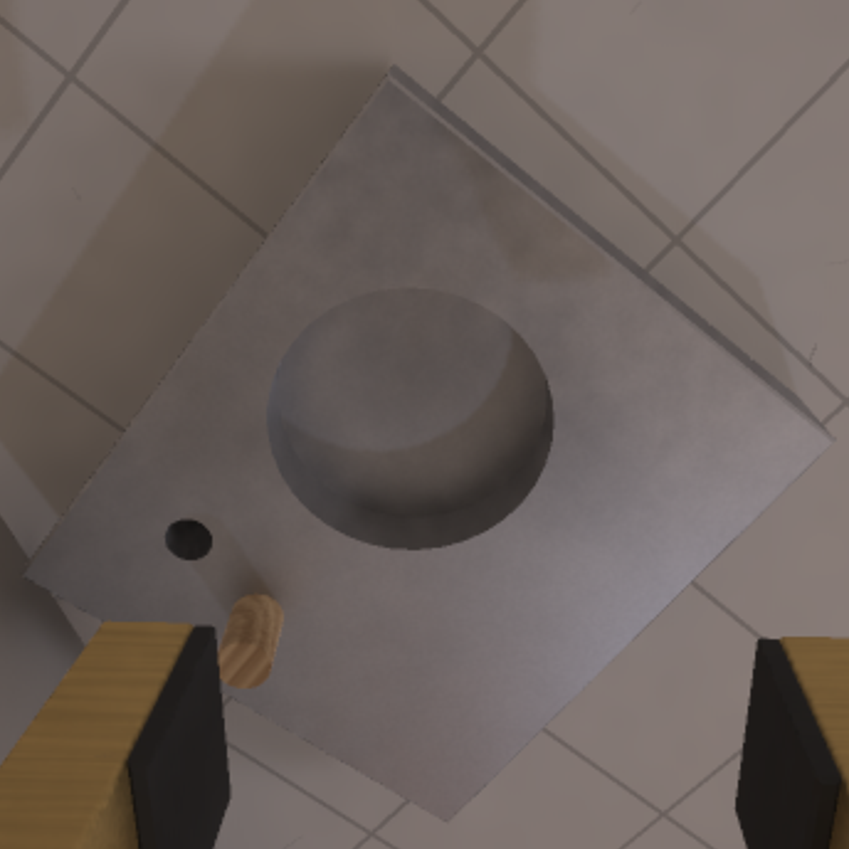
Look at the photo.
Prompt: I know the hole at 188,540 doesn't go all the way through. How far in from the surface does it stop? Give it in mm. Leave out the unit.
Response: 9

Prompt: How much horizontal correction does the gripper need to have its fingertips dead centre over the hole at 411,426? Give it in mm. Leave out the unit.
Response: 18

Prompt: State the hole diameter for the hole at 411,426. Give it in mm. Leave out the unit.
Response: 38

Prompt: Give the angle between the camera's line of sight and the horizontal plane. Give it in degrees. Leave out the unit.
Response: 66

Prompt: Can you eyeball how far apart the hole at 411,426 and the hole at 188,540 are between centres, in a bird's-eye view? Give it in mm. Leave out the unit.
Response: 35

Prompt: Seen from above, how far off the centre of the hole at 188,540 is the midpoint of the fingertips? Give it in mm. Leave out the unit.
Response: 39

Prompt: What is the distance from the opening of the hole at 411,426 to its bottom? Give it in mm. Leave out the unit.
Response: 9

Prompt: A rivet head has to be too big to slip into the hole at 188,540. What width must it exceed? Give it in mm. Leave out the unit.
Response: 7

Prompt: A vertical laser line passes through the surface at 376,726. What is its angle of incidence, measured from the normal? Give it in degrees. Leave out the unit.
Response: 0

